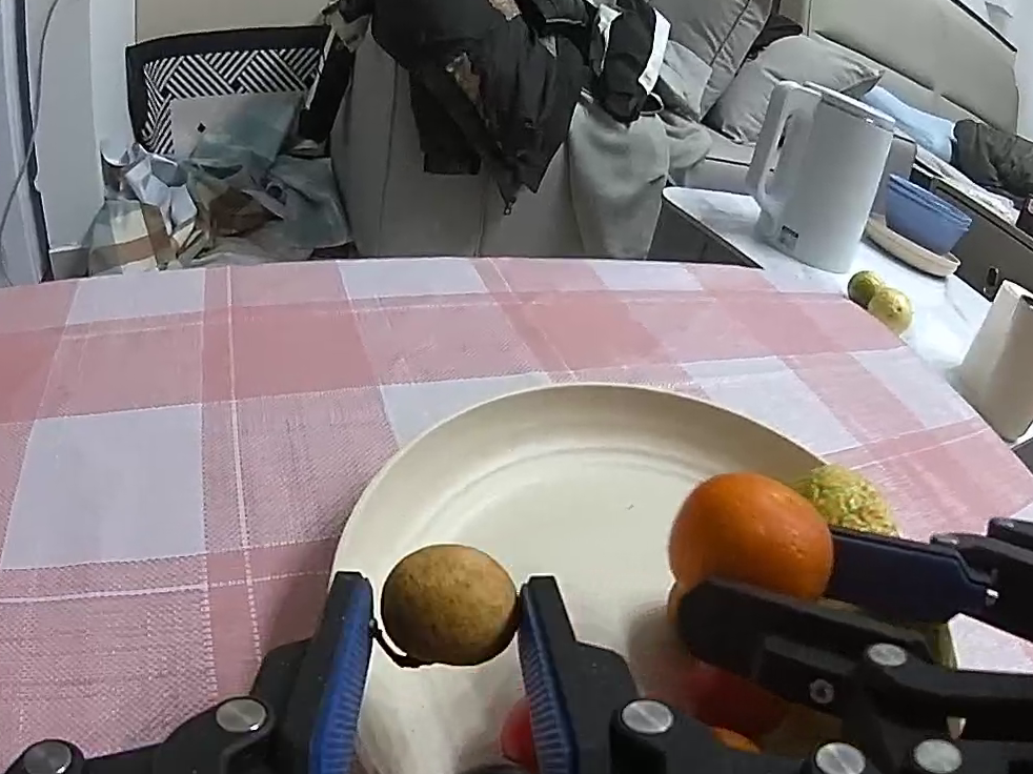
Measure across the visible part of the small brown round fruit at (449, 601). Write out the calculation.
Actual span ≈ 2.7 cm
Edges: (449, 544), (449, 665)
Span in pixels = 665 − 544 = 121 px
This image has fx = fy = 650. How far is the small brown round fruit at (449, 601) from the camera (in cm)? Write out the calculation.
Distance = focal length × actual span / span in pixels = 650 × 2.7 / 121 = 14.5 cm
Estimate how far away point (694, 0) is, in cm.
148.1
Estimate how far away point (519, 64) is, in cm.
107.0
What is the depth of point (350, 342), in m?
0.34
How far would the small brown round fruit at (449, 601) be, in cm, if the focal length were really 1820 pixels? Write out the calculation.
Distance = focal length × actual span / span in pixels = 1820 × 2.7 / 121 = 40.6 cm
